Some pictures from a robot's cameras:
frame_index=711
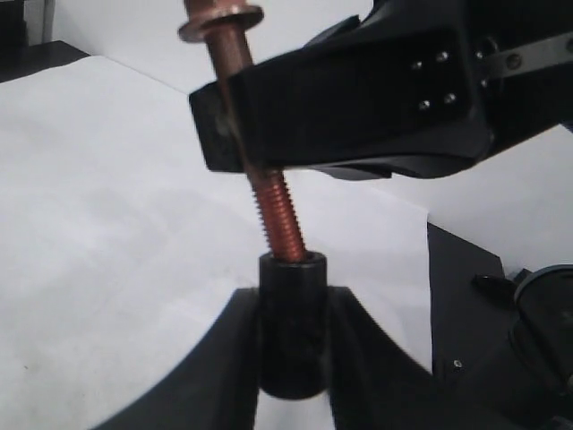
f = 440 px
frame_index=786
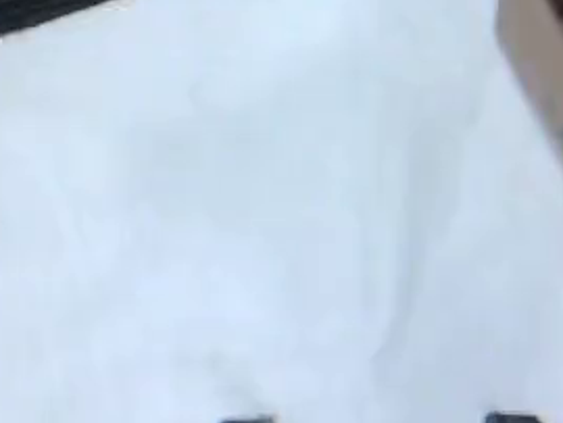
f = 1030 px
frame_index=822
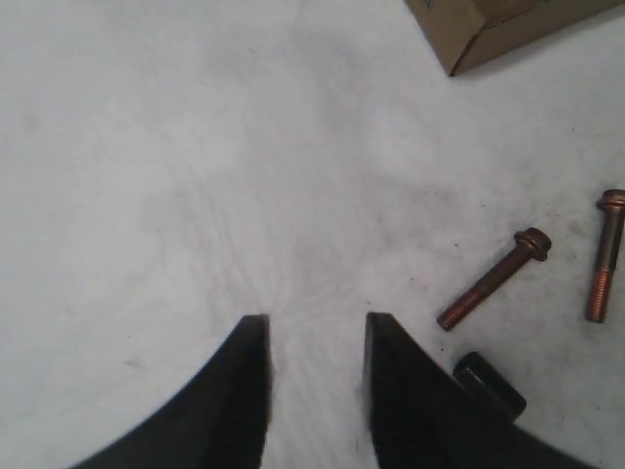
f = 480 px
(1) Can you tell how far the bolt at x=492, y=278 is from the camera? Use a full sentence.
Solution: Along the camera's viewing axis, the bolt at x=492, y=278 is 0.257 m out.
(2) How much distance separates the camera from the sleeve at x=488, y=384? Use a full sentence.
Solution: The sleeve at x=488, y=384 lies at roughly 0.240 m from the camera.
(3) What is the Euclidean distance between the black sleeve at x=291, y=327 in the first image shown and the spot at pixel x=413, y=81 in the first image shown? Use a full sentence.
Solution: The 3D distance between the black sleeve at x=291, y=327 in the first image shown and the spot at pixel x=413, y=81 in the first image shown comes to 0.072 m.
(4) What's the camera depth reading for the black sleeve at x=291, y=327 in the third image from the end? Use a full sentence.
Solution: The depth at the black sleeve at x=291, y=327 in the third image from the end is 0.103 m.
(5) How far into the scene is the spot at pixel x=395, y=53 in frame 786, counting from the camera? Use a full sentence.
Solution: The spot at pixel x=395, y=53 in frame 786 sits 0.336 m from the camera.
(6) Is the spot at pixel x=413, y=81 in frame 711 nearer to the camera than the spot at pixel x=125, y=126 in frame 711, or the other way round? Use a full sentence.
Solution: Between the spot at pixel x=413, y=81 in frame 711 and the spot at pixel x=125, y=126 in frame 711, the nearer to the camera turns out to be the spot at pixel x=413, y=81 in frame 711.
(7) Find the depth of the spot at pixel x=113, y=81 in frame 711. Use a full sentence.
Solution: Measured from the camera, the spot at pixel x=113, y=81 in frame 711 is 0.667 m away.
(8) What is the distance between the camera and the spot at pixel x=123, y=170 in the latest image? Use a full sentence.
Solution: The range from the camera to the spot at pixel x=123, y=170 in the latest image is 0.272 m.
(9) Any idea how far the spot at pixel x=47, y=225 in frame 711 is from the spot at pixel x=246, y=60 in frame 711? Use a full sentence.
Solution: The real-world distance between the spot at pixel x=47, y=225 in frame 711 and the spot at pixel x=246, y=60 in frame 711 is approximately 0.356 m.
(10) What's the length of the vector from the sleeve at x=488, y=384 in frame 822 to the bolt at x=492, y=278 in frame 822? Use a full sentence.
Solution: From the sleeve at x=488, y=384 in frame 822 to the bolt at x=492, y=278 in frame 822 it is 0.053 m.
